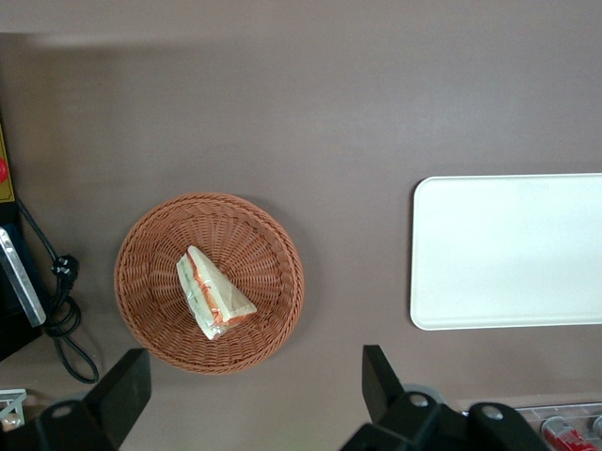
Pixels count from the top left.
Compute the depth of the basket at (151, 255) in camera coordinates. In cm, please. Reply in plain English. It's roughly 59.2 centimetres from the lens.
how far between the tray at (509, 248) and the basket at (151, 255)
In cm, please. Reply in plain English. roughly 59.9 centimetres
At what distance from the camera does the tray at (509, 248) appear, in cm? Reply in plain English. Its depth is about 62.0 centimetres.
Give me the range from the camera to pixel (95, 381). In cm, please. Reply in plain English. Estimated at 64.2 centimetres.
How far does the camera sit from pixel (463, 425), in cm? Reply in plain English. Looks like 10.1 centimetres.
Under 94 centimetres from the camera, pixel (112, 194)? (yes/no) Yes
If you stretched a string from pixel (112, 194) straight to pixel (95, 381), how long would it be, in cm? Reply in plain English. Roughly 33.7 centimetres.
